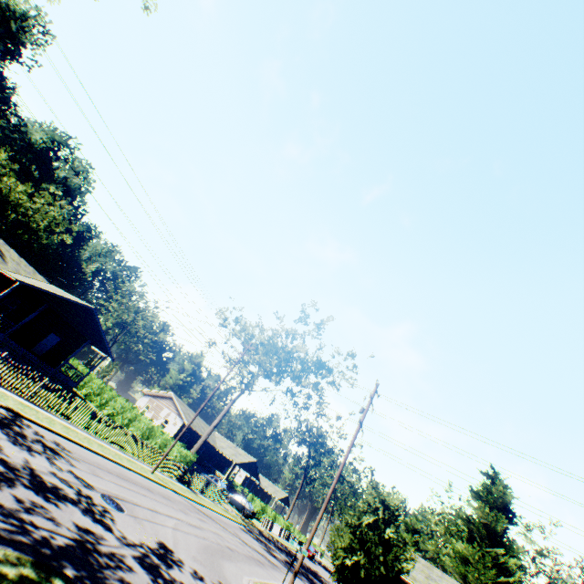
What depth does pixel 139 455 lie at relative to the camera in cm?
2195

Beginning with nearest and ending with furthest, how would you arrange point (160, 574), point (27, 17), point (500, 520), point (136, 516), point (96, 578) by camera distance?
point (96, 578), point (160, 574), point (136, 516), point (500, 520), point (27, 17)

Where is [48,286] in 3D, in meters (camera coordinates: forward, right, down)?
(27.31, -22.75, -0.47)

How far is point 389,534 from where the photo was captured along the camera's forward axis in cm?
1418

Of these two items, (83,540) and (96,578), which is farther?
(83,540)

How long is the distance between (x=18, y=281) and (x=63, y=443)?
15.5m

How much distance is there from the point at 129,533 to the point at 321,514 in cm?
959

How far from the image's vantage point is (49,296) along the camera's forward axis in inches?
951

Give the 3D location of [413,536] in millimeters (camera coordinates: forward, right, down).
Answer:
(54906, 22906, 45898)

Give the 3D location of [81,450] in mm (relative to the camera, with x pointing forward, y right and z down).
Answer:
(14203, -10231, 7701)

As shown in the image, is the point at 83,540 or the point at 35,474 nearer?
the point at 83,540

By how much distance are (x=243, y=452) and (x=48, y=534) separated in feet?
165

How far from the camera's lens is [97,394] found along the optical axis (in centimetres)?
3450

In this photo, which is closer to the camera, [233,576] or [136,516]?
[136,516]

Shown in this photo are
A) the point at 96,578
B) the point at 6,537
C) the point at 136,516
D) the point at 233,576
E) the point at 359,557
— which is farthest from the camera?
the point at 359,557

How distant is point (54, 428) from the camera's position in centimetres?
1380

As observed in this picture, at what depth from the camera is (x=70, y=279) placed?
6712cm

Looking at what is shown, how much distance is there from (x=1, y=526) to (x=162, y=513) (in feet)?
33.8

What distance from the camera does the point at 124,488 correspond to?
13.3m

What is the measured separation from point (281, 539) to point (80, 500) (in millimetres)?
46244

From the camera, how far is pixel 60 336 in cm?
2977

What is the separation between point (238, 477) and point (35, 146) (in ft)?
283

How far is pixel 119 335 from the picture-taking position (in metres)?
73.1
